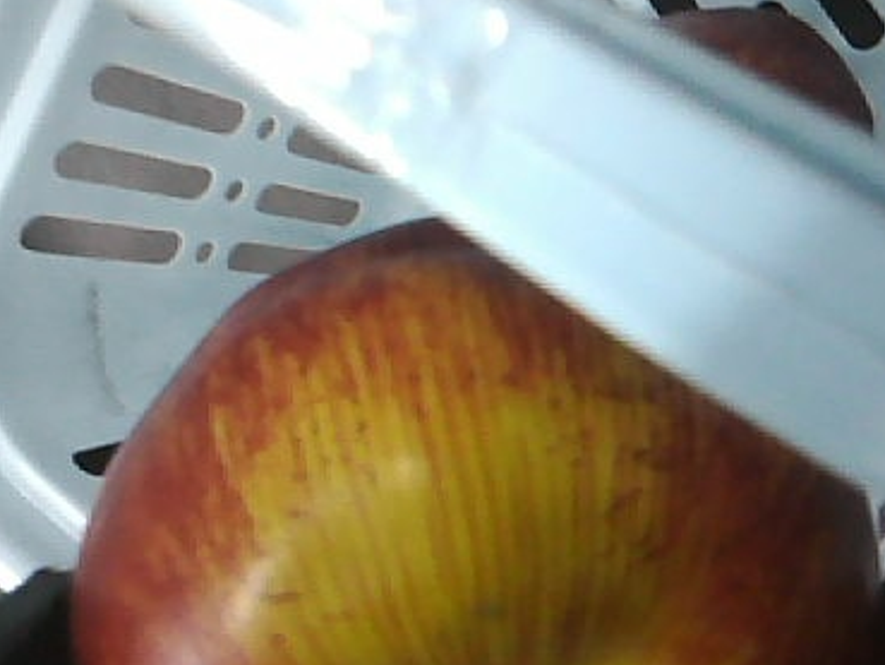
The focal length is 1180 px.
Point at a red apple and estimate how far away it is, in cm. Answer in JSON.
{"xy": [480, 644], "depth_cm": 9.1}
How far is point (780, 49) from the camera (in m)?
0.229
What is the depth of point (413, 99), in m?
0.072
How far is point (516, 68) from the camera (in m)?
0.071
